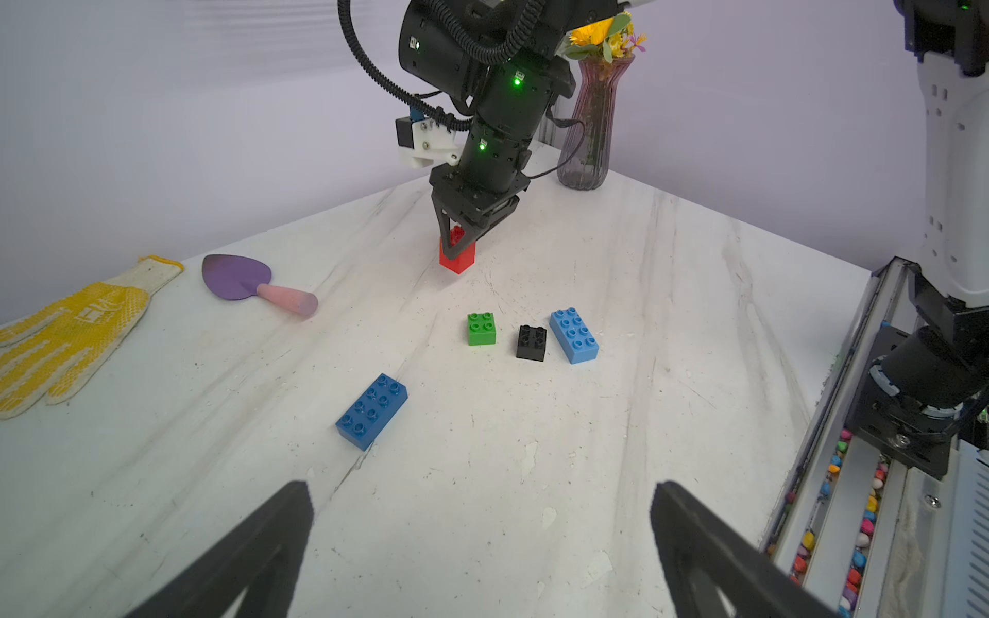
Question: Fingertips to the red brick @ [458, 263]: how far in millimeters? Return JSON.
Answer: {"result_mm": 355}

